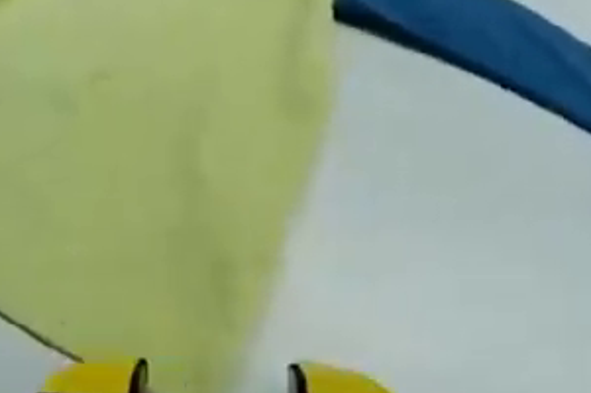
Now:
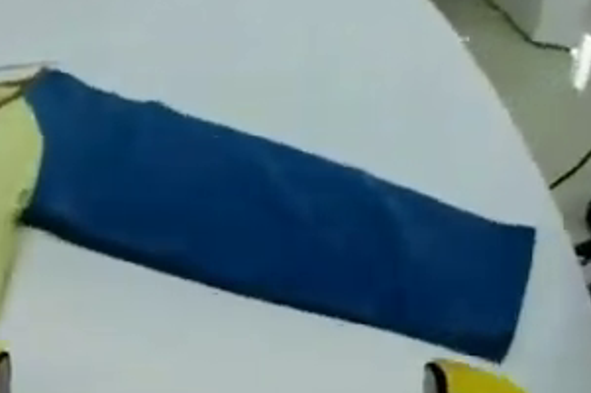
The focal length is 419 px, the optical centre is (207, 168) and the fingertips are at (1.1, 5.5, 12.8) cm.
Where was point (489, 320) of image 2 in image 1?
out of view
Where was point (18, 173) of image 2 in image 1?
out of view
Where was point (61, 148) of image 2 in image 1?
out of view
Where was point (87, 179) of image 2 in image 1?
out of view
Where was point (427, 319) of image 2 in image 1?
out of view
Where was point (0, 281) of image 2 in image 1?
[328, 70]
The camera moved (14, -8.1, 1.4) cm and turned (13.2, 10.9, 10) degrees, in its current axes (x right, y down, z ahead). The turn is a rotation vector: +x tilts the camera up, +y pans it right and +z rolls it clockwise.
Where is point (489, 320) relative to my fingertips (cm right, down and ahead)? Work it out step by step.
Match in image 1: out of view, so can't triangulate
Depth ≈ 16.1 cm
Right of the camera ≈ 13.8 cm
Down from the camera ≈ 7.5 cm
From the fingertips = (right, down, depth) - fingertips = (13.8, 7.5, 16.1) - (1.1, 5.5, 12.8) = (12.7, 2.0, 3.3) cm
Between the fingers? no
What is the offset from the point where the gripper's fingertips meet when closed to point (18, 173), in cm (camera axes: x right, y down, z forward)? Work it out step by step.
Match in image 1: out of view, so can't triangulate
Depth ≈ 29.3 cm
Right of the camera ≈ -14.2 cm
Down from the camera ≈ 0.4 cm
From the fingertips = (right, down, depth) - fingertips = (-14.2, 0.4, 29.3) - (1.1, 5.5, 12.8) = (-15.3, -5.1, 16.5) cm
Between the fingers? no
